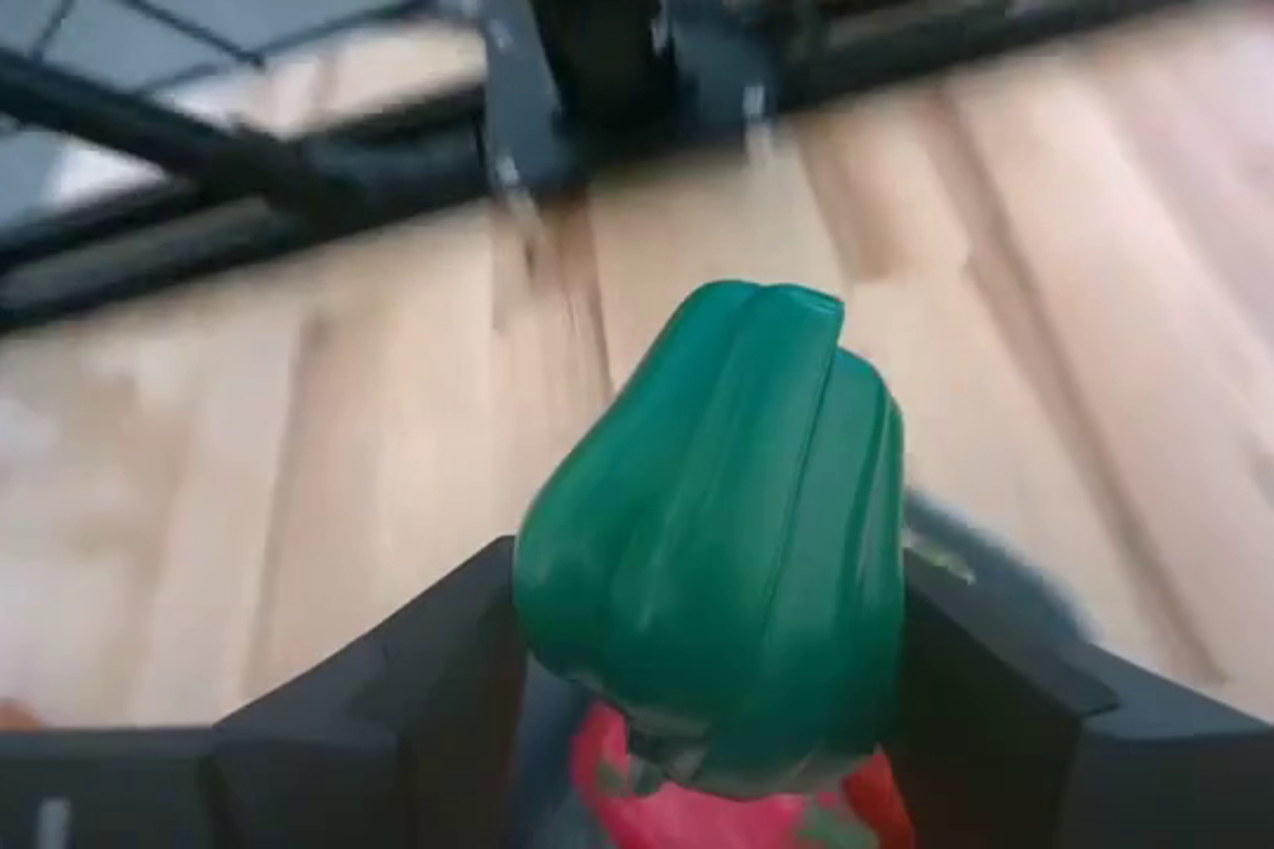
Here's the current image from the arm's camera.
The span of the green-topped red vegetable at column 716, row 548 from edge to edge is 4 cm.
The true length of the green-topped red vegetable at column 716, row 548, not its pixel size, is 6 cm.
